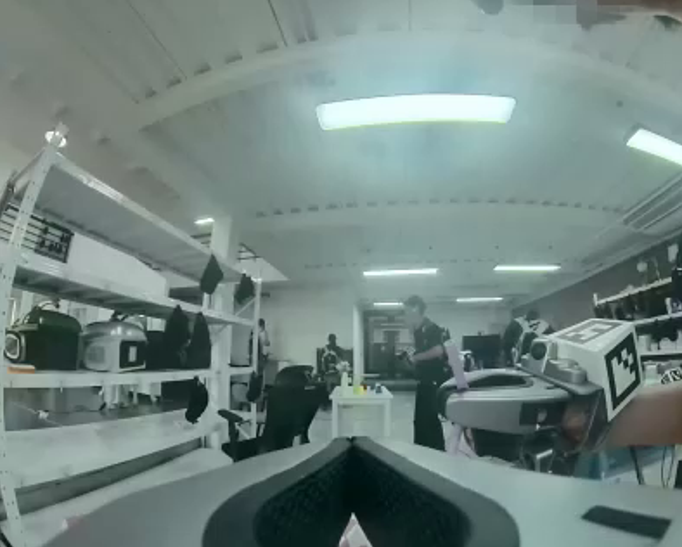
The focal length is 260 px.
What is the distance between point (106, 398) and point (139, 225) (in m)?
3.087

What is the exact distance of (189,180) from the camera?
2.232m

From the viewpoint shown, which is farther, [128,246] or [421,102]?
[128,246]

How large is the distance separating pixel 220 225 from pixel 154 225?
1521 mm

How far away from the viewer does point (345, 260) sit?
4749 mm

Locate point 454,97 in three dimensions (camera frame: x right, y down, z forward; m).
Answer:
(0.634, -1.025, 1.328)

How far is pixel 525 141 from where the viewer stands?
6.303 feet

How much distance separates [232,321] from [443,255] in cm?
365.9

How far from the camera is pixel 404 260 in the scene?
4.743m

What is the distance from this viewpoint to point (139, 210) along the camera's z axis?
1.178 m

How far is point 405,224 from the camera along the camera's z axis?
3440 millimetres

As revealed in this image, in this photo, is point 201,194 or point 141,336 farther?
point 201,194

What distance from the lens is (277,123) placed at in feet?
6.491

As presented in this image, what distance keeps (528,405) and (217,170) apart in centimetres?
291.9

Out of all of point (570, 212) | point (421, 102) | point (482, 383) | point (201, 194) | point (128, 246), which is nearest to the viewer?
point (482, 383)

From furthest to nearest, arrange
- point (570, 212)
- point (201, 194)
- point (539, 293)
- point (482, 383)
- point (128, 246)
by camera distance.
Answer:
1. point (539, 293)
2. point (570, 212)
3. point (201, 194)
4. point (128, 246)
5. point (482, 383)

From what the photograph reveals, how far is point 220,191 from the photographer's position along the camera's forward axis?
2.718 meters

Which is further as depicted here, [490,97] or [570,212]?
[570,212]

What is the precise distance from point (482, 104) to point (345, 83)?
2.908 feet

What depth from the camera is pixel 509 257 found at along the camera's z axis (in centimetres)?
428.9

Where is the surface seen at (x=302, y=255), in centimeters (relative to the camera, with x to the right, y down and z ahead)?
(-67.0, -32.1, 451.3)

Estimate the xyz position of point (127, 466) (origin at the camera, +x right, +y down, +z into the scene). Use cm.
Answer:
(-168.1, 141.8, 133.4)

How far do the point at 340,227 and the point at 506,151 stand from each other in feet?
7.112
